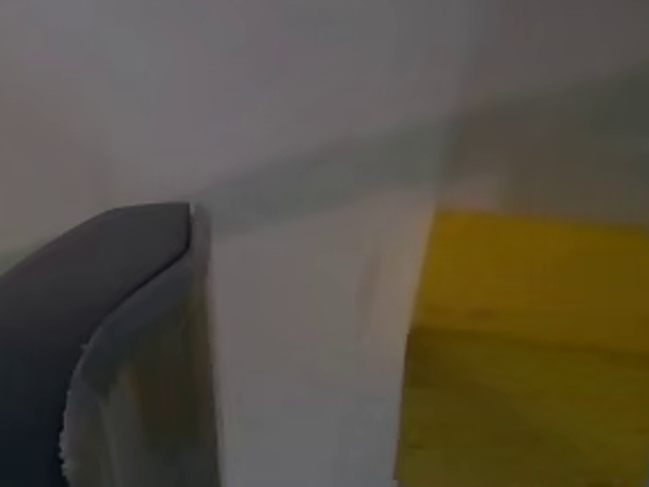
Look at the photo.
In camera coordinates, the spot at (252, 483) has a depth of 9.0 inches.
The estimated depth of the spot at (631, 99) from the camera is 6.3 inches.
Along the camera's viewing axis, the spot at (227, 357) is 8.2 inches out.
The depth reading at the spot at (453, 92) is 6.5 inches.
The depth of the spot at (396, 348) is 7.7 inches.
